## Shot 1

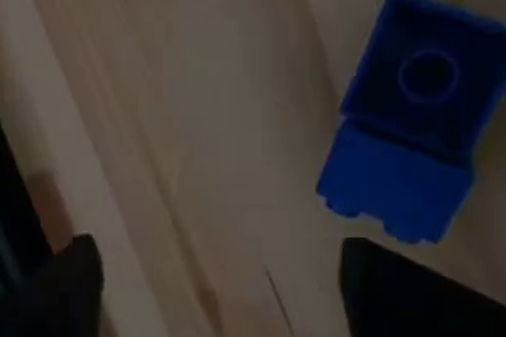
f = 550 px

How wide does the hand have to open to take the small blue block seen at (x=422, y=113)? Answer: 31 millimetres
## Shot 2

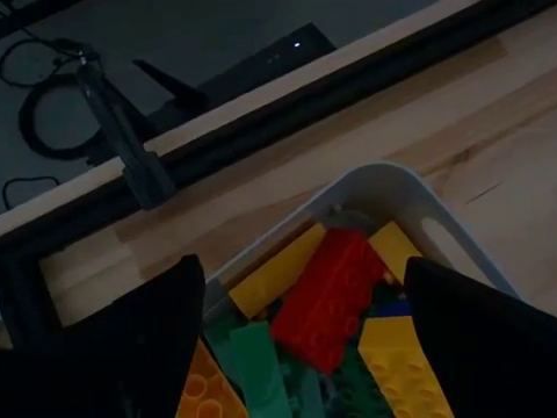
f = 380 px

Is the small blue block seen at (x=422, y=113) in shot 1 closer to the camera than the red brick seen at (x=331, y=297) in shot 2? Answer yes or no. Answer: yes
